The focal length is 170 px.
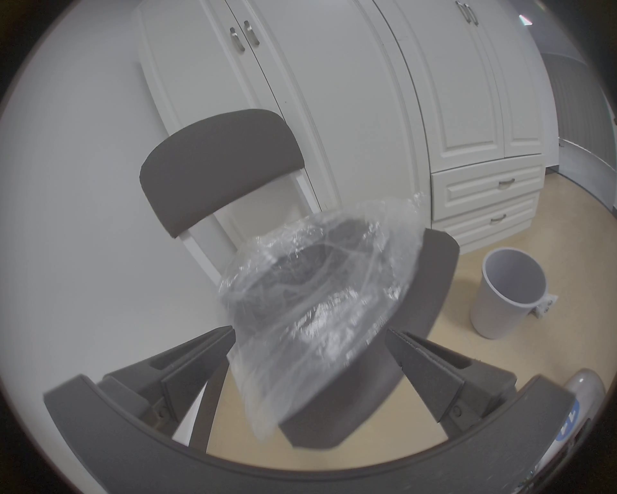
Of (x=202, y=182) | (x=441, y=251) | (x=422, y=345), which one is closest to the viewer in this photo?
(x=422, y=345)

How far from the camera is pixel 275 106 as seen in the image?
382mm

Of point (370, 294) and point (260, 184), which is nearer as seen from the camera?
point (370, 294)

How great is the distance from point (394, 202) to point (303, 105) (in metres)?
0.377

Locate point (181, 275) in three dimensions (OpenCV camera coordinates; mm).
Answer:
(-540, 119, 593)

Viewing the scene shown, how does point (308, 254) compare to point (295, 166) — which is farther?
point (295, 166)

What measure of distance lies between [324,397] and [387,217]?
0.800 feet

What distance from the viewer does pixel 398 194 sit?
0.508 metres

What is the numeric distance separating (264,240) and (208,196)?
15.5cm

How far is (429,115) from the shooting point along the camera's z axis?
0.347 meters

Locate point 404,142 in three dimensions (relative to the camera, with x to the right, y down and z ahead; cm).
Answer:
(29.1, -31.8, 40.9)

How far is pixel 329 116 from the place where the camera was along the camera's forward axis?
1.285 feet

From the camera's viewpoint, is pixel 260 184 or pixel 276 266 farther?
pixel 260 184

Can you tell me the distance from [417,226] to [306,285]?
19.6 centimetres

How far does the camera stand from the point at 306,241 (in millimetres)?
338

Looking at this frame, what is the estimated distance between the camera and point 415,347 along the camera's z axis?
6.2 centimetres

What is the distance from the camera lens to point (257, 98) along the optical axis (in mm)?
368

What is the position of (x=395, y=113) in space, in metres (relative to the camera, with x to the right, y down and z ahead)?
(0.251, -0.388, 0.363)

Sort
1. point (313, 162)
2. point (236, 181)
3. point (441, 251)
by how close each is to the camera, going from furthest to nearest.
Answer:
point (313, 162) → point (236, 181) → point (441, 251)

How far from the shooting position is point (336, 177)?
49.5cm

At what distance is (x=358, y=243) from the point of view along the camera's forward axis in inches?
9.54

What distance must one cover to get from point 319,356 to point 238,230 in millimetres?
603

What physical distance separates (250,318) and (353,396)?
6.10 inches
